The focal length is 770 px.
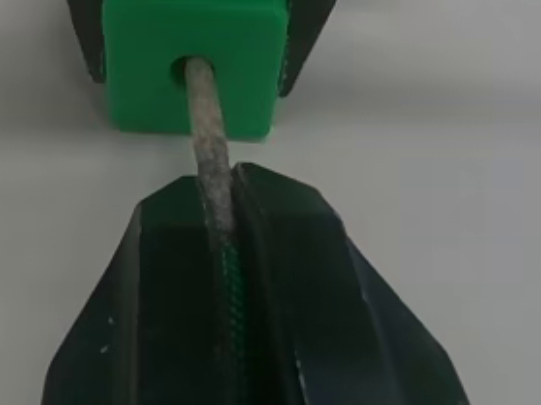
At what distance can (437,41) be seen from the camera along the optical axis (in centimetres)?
16.1

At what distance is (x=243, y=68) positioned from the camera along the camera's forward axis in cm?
12.2

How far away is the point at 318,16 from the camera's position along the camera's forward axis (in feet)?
0.41

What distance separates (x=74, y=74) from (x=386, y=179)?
0.06m

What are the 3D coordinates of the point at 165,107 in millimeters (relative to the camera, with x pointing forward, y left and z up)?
(129, 18, 16)

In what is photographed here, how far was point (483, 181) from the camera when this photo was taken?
0.453 ft

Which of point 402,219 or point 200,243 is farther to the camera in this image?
point 402,219

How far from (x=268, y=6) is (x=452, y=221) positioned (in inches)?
1.83

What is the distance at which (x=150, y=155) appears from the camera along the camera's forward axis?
0.429 feet

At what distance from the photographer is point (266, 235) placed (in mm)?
79

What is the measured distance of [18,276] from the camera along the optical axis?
11.3cm

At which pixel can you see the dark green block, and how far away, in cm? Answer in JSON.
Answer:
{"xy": [192, 51], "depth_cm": 12.0}

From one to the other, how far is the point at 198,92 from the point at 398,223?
0.04 meters

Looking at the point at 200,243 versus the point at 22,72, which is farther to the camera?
the point at 22,72

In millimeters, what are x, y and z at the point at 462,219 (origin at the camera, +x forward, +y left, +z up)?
(132, -31, -2)

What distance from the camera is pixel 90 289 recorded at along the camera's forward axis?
113mm
